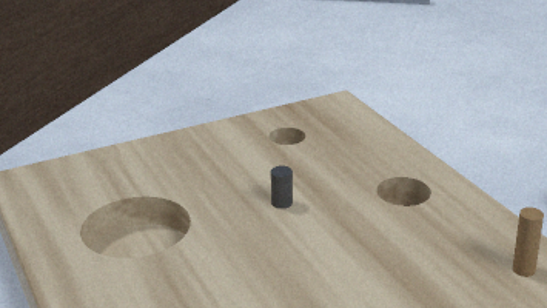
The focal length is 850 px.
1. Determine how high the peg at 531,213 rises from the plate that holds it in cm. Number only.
1.6
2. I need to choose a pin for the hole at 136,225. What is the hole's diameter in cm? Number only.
2.8
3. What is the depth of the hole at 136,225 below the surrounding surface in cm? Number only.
0.9
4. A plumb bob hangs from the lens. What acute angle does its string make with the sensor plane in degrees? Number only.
30
